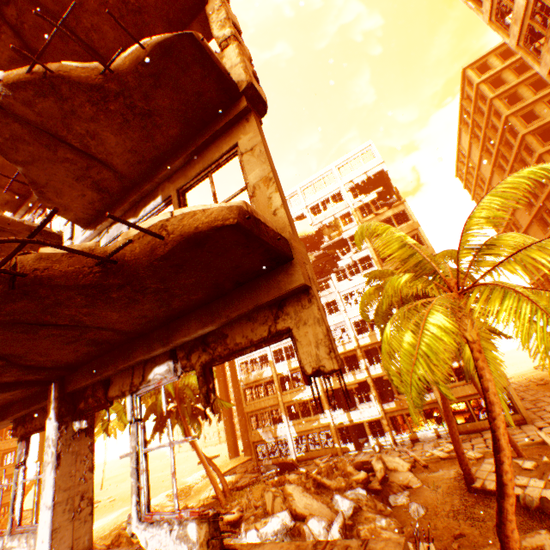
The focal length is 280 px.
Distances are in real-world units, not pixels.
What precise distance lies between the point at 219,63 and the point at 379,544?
5.78 meters

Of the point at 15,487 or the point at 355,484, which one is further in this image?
the point at 355,484

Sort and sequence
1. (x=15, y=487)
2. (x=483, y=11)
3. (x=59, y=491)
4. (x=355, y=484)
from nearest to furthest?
(x=59, y=491) → (x=15, y=487) → (x=355, y=484) → (x=483, y=11)

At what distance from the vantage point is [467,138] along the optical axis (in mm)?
42938

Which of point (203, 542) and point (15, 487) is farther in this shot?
point (15, 487)

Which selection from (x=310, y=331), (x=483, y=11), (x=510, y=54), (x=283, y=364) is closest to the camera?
(x=310, y=331)

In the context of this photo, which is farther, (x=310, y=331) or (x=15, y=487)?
(x=15, y=487)

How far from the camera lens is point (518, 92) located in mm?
30781

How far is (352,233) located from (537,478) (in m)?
23.4

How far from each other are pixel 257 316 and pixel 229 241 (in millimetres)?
1230

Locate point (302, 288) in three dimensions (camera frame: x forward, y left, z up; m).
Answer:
(3.03, -0.30, -0.15)

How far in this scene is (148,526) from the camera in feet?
11.1

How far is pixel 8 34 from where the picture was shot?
5.19 meters

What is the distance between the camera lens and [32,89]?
11.4 ft

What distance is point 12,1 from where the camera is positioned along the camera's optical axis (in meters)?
4.86

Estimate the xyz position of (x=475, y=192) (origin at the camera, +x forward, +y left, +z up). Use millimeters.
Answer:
(49344, -36006, 14880)

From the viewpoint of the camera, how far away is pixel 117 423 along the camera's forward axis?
166ft

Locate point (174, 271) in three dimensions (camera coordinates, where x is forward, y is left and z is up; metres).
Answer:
(2.58, 0.94, 0.04)

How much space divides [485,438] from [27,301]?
26.6m

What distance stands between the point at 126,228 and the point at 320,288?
109 ft

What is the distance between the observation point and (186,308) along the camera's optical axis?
11.5 ft

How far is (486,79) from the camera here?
107ft

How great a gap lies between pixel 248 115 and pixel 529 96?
42.0 meters
